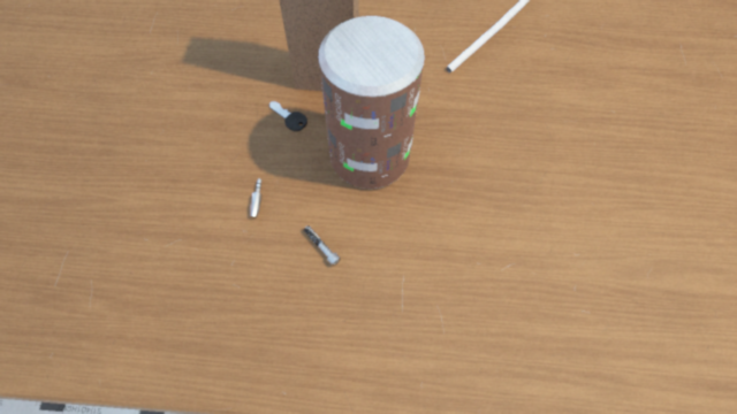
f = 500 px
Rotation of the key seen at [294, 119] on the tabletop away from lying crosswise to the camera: 40 degrees
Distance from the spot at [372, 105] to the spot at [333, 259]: 12 cm
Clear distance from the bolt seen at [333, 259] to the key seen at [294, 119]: 9 cm
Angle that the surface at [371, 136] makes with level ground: 90 degrees
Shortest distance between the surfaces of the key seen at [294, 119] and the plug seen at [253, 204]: 5 cm
